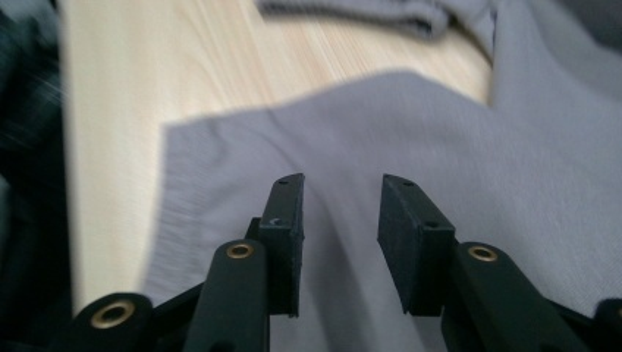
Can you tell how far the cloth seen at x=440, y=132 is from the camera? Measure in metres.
The cloth seen at x=440, y=132 appears at a camera distance of 0.151 m.
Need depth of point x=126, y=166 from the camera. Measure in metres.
Relative to the camera, point x=126, y=166 sits at a depth of 0.146 m.
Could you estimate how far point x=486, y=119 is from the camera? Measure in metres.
The camera is separated from point x=486, y=119 by 0.152 m.
